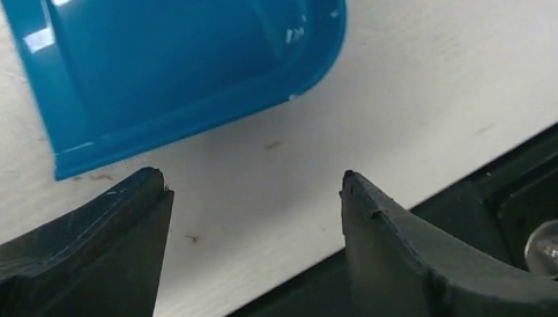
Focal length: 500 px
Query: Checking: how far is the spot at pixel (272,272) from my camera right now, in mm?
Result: approx. 218mm
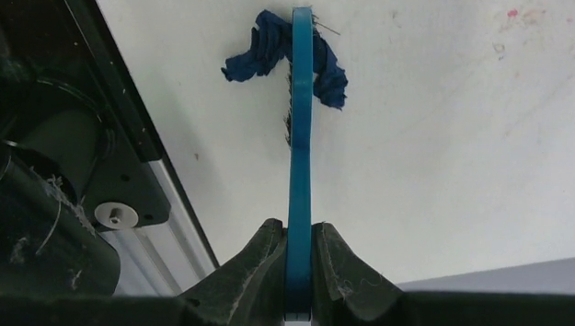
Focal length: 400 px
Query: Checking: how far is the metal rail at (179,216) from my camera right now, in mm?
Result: approx. 307mm
